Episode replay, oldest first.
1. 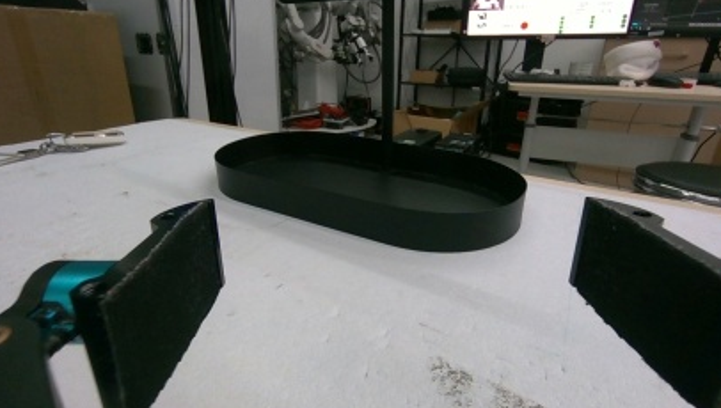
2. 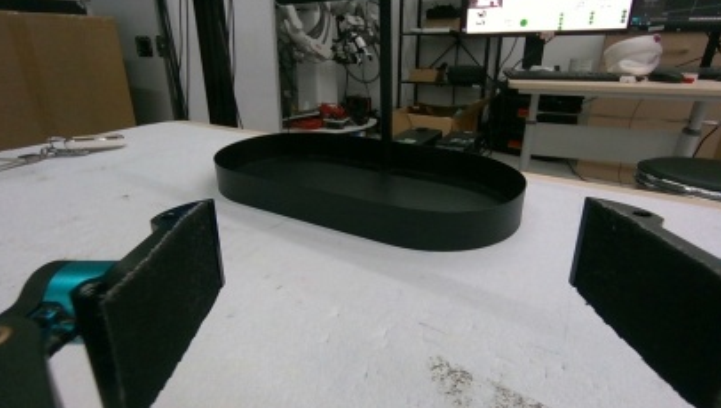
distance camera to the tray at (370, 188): 37.4 centimeters
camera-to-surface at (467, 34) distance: 160.8 centimeters
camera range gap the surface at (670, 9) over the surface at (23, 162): 90.4 centimeters
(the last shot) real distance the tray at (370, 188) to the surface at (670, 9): 161.3 centimeters
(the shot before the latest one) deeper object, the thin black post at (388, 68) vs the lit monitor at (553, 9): the lit monitor
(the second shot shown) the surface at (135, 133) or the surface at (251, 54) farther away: the surface at (251, 54)
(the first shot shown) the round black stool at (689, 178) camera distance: 98.7 centimeters
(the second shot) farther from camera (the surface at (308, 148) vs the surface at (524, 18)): the surface at (524, 18)
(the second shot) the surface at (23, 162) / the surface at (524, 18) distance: 162.5 centimeters
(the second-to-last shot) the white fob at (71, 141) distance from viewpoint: 51.5 centimeters
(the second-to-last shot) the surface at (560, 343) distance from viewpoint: 18.6 centimeters
